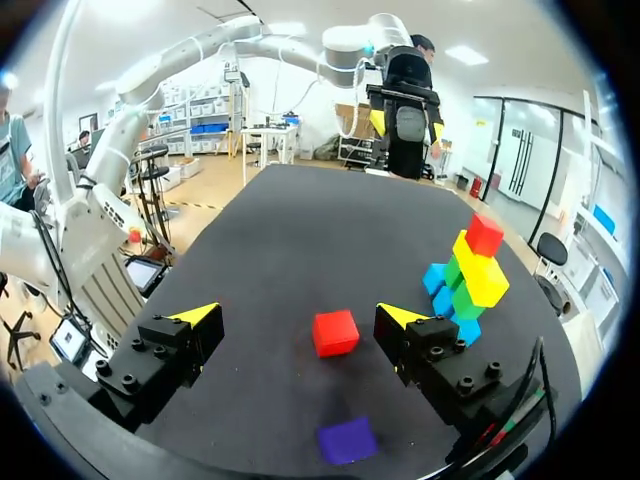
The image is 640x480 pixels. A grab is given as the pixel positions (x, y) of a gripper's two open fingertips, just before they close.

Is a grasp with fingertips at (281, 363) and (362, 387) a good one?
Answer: No

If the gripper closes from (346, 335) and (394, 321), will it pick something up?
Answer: No

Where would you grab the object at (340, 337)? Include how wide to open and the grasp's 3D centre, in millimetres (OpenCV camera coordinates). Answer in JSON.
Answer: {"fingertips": [[293, 332], [368, 349]], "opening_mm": 69, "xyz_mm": [22, 98, 169]}

